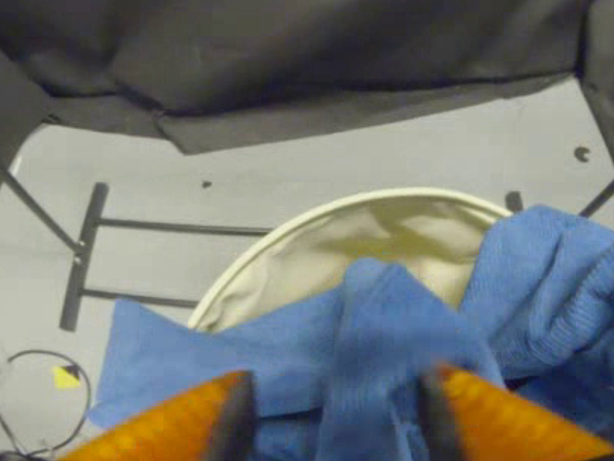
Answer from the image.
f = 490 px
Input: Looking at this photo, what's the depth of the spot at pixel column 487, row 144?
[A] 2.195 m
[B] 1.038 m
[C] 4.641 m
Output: B
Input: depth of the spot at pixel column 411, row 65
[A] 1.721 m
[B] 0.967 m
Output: B
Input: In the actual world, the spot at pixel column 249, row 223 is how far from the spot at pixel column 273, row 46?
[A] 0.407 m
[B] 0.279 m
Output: A
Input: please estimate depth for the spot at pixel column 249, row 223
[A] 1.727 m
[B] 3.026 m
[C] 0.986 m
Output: C
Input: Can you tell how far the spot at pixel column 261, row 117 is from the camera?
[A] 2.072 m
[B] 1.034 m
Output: B
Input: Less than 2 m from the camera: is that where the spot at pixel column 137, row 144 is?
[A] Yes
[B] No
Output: A
